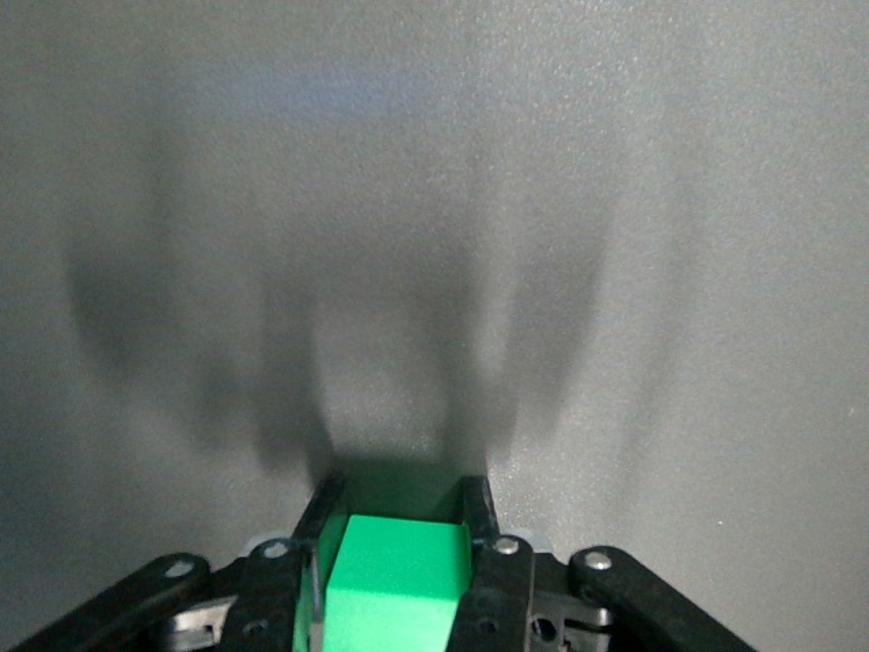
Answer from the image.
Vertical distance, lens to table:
138 mm.
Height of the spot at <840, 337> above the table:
0 mm.
